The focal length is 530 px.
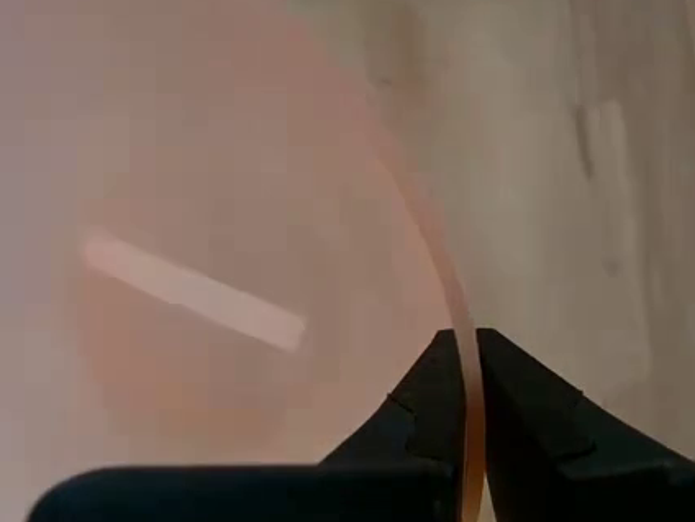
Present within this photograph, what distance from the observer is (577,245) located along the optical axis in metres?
0.178

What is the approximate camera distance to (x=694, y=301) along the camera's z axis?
0.175m

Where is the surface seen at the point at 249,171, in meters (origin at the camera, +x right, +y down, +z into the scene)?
(-0.028, -0.027, 0.164)

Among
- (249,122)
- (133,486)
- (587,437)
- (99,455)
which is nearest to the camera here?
(133,486)

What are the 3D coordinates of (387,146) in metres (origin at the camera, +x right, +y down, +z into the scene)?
(0.014, -0.039, 0.182)

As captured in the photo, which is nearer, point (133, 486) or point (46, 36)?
point (133, 486)

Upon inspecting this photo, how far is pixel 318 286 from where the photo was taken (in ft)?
0.539

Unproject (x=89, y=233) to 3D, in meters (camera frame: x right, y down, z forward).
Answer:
(-0.079, -0.008, 0.177)

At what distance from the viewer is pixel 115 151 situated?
17.0 centimetres

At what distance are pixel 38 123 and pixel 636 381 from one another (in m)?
0.212

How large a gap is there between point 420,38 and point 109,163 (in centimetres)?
10.8

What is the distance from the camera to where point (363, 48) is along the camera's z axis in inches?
7.22

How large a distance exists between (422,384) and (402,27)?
5.70 inches

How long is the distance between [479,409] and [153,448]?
5.11 inches

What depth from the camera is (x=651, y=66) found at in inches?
6.93

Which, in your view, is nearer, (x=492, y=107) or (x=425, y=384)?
(x=425, y=384)

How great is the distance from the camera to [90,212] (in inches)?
6.90

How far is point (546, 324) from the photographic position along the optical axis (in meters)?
0.179

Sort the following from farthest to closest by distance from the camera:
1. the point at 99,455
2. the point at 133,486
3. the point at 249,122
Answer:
the point at 99,455, the point at 249,122, the point at 133,486

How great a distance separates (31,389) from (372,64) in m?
0.154

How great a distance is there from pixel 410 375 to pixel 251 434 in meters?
0.107

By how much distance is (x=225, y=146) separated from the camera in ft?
0.538
